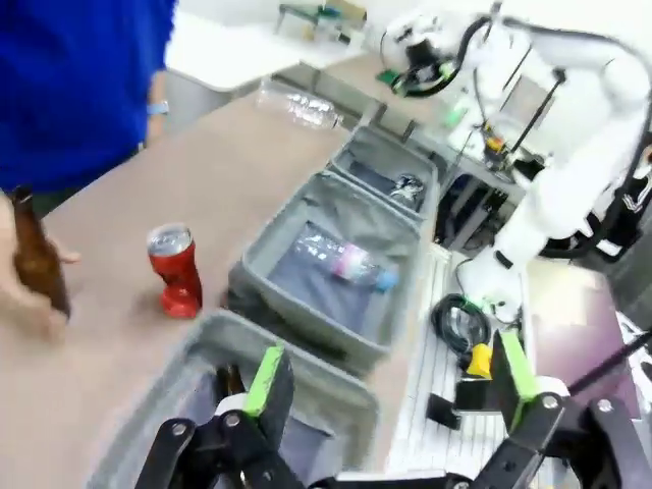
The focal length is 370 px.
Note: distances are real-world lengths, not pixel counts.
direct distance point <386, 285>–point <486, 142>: 70.3 inches
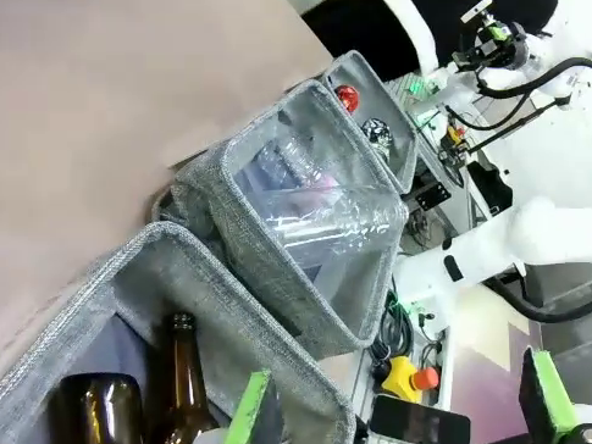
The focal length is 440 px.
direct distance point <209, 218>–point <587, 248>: 26.3 inches
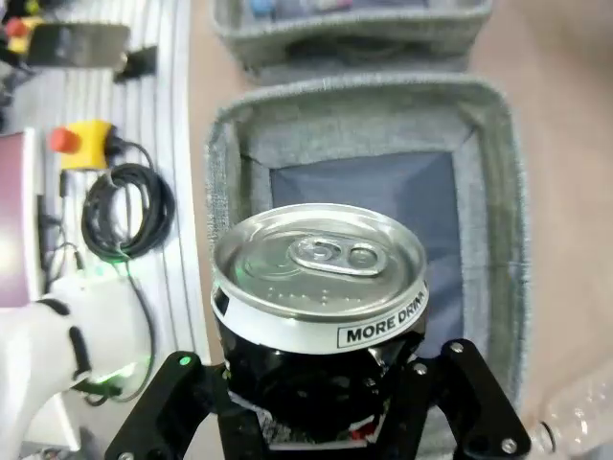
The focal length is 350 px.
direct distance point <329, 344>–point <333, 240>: 1.6 inches
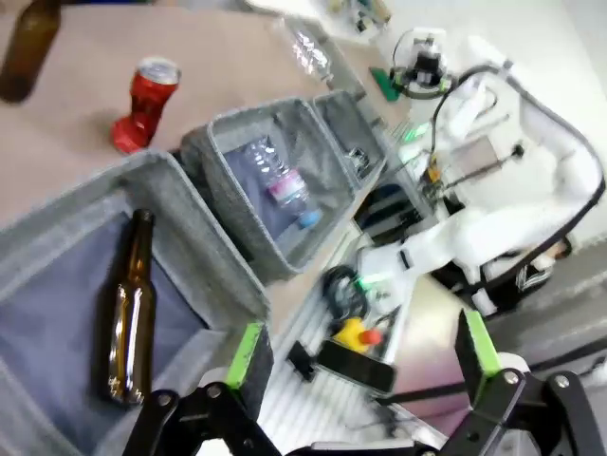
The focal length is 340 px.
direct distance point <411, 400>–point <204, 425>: 24.7 inches
